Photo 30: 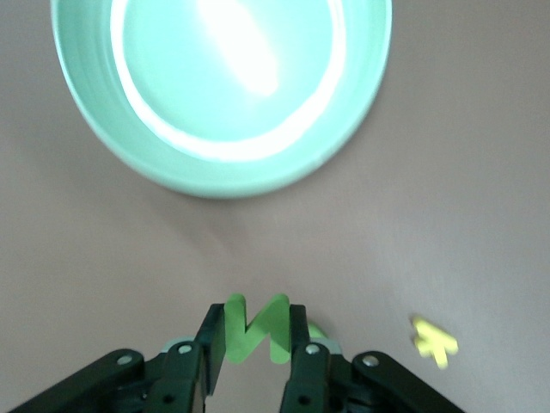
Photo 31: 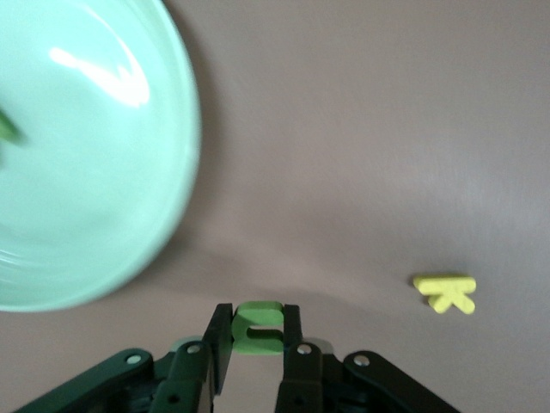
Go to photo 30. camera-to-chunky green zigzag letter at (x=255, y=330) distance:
0.161 meters.
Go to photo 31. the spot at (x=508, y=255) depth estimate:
0.199 meters.
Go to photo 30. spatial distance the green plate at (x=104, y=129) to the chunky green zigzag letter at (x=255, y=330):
0.152 meters.
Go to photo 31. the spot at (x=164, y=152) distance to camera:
0.178 meters.
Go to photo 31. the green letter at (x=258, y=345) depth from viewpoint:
0.148 meters.
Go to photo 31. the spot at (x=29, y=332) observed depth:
0.209 meters.
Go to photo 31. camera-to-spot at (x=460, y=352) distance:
0.210 meters.
